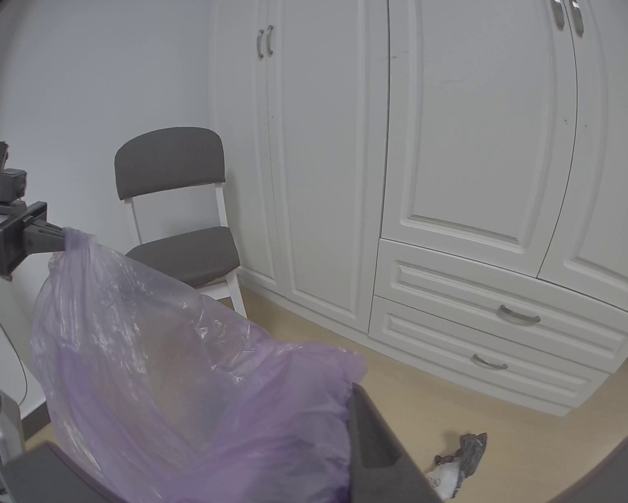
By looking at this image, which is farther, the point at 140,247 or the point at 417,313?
the point at 140,247

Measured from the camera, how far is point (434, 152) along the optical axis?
39.8cm

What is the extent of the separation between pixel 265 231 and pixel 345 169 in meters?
0.43

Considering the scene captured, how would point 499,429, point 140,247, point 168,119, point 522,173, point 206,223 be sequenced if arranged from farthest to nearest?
point 206,223
point 168,119
point 140,247
point 499,429
point 522,173

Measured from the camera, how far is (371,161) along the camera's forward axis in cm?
49.6

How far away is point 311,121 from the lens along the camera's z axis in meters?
0.56

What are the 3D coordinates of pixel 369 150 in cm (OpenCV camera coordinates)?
(13.2, -24.9, 48.8)

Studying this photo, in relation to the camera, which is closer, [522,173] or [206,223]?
[522,173]

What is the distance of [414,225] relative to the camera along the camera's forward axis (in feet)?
1.58

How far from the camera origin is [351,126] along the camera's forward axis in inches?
19.45

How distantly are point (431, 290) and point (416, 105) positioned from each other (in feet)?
1.47

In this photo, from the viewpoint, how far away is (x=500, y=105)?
0.910 feet

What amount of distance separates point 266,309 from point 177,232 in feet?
2.08

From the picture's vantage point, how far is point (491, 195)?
0.35m

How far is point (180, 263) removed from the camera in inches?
18.72

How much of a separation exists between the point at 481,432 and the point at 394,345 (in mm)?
402

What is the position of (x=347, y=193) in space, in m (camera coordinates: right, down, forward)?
(0.089, -0.158, 0.570)

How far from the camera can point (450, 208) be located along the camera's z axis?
415 mm

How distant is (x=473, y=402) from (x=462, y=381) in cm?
8.3

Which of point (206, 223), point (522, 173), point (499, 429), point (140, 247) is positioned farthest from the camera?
point (206, 223)

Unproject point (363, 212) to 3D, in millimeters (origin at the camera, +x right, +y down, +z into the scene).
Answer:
(131, -106, 559)

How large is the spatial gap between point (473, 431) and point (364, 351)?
1.526ft

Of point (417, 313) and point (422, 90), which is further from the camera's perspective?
point (417, 313)
